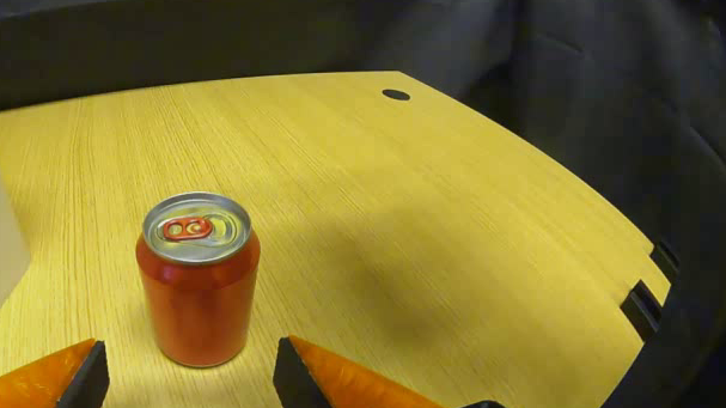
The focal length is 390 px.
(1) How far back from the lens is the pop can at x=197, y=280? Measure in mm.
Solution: 144
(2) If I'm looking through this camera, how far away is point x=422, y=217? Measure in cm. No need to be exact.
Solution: 37
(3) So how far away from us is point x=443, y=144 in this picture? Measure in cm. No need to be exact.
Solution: 55
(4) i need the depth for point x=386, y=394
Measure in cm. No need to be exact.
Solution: 11
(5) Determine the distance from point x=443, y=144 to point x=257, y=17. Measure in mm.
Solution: 352
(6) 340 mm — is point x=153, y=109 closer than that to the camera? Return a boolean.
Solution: False
